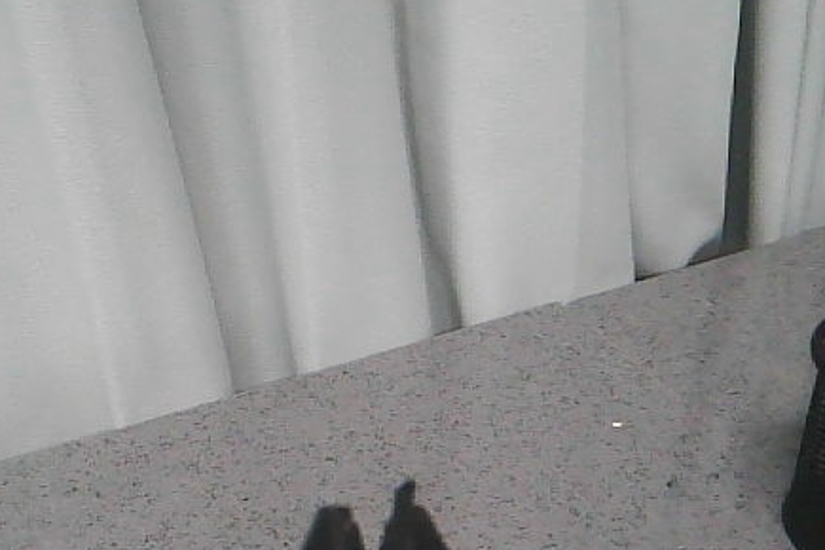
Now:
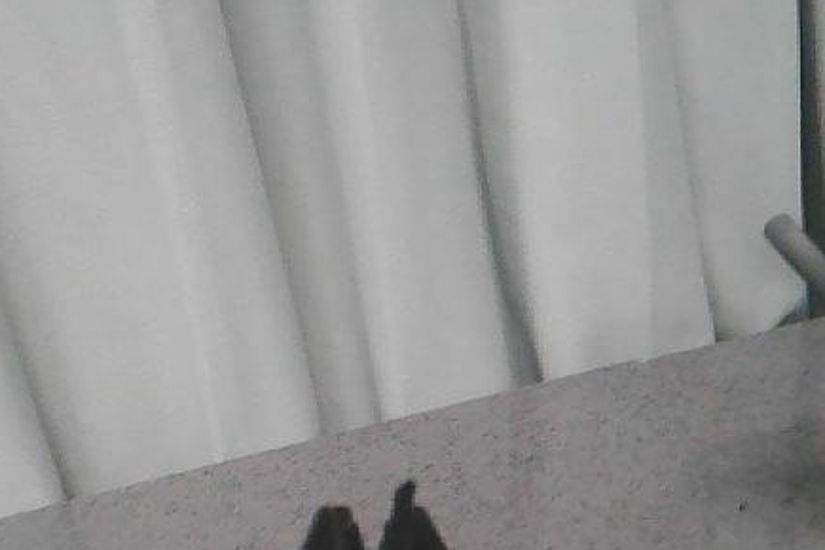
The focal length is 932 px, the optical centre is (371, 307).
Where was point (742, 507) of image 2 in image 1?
[670, 483]
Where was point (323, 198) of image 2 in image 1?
[231, 140]
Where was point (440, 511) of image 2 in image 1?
[368, 489]
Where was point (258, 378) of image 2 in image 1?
[162, 340]
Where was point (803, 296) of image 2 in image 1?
[719, 226]
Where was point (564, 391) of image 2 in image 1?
[486, 341]
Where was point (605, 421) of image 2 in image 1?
[530, 379]
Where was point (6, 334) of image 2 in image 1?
out of view
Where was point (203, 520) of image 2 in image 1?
[107, 503]
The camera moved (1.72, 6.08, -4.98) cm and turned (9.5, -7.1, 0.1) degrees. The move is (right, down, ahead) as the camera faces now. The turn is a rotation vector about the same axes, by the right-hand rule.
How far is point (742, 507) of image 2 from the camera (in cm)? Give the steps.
Same point in image 1: (670, 483)
Lens distortion: small
With the camera's turn undone = (670, 483) rotated by (-9.5, 7.1, -0.1) degrees = (823, 663)
Shift in y = 663 - 507 = 156 px
Pixels from centre = 663 - 307 = 356 px
Depth = (focal length * move down - pixels from centre * move ahead) / shift = (932 * 6.08 - 356 * (-4.98)) / 156 = (5666.56 - (-1772.88)) / 156 = 7439.44 / 156 = 47.7 cm
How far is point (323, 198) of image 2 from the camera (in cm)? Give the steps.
Same point in image 1: (231, 140)
Lens distortion: small
With the camera's turn undone = (231, 140) rotated by (-9.5, 7.1, -0.1) degrees = (349, 298)
Shift in y = 298 - 198 = 100 px
Pixels from centre = 298 - 307 = -9 px
Depth = (focal length * move down - pixels from centre * move ahead) / shift = (932 * 6.08 - (-9) * (-4.98)) / 100 = (5666.56 - 44.82) / 100 = 5621.74 / 100 = 56.2 cm
